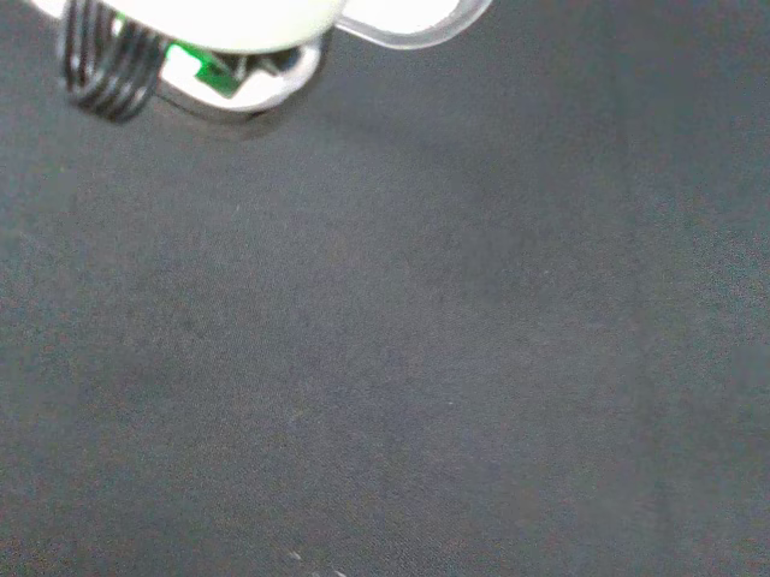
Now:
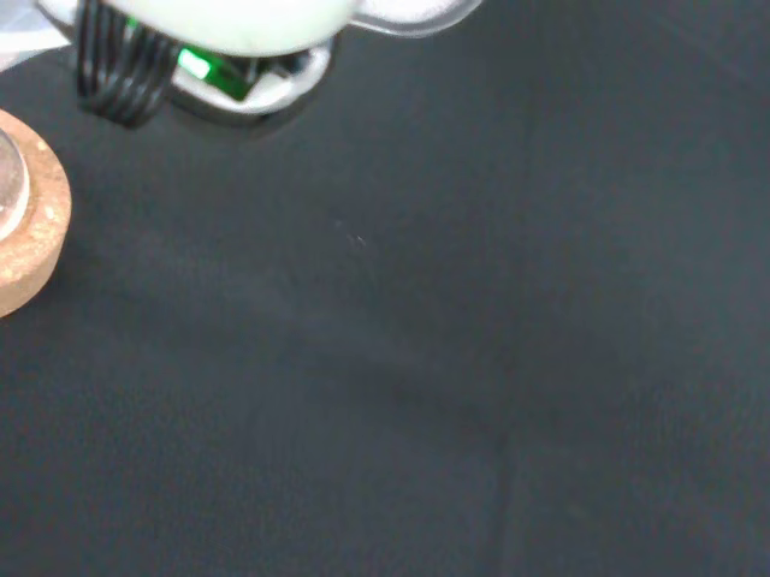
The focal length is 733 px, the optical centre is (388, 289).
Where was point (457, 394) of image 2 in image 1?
out of view
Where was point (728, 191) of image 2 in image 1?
out of view
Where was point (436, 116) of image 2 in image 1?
[459, 284]
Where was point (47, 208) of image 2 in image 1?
out of view
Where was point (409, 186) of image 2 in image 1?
[428, 431]
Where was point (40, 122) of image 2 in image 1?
out of view
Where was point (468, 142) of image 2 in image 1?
[523, 309]
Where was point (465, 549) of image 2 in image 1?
out of view
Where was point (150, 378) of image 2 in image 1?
out of view
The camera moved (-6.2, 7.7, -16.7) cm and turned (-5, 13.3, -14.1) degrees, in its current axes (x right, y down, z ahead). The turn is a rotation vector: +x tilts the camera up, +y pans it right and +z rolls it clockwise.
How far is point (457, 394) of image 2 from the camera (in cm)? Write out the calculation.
Same point in image 1: out of view, so can't triangulate
Depth by eye ≈ 35.8 cm
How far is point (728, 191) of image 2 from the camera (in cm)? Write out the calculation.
Same point in image 1: out of view, so can't triangulate
Depth by eye ≈ 57.5 cm
